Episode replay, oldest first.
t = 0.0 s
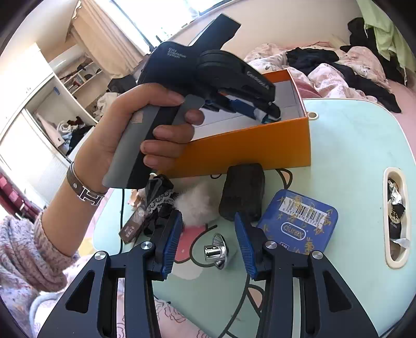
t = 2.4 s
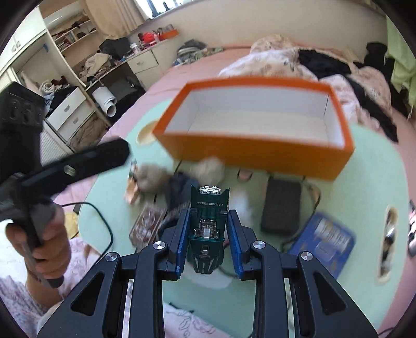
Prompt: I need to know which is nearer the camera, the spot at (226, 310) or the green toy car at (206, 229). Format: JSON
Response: {"result": "green toy car at (206, 229)"}

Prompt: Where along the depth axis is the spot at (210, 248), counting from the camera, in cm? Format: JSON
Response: {"result_cm": 10.7}

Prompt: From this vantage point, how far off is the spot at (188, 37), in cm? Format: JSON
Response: {"result_cm": 94.6}

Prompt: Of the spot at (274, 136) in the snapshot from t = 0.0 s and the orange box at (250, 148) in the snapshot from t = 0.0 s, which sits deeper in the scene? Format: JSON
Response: {"result": "orange box at (250, 148) in the snapshot from t = 0.0 s"}

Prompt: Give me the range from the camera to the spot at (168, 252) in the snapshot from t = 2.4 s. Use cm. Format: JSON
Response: {"result_cm": 7.3}

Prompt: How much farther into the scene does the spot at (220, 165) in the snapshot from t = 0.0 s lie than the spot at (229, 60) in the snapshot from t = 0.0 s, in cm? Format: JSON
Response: {"result_cm": 10.0}

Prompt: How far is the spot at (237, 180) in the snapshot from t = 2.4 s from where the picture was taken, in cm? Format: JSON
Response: {"result_cm": 23.5}

